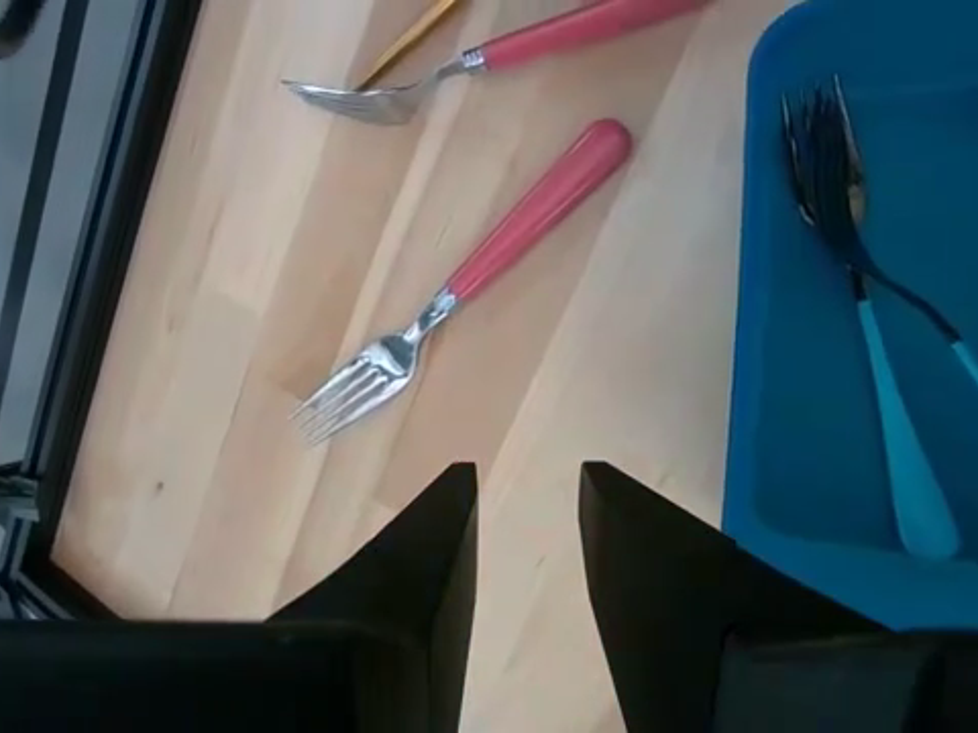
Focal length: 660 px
Which way should a virtual pan shift the view, right or left, so that the blue bin @ 976,78 drifts toward the centre?
Answer:
right
If this photo were cropped to just its left half, would most of the blue bin @ 976,78 survive the crop?
Answer:
no
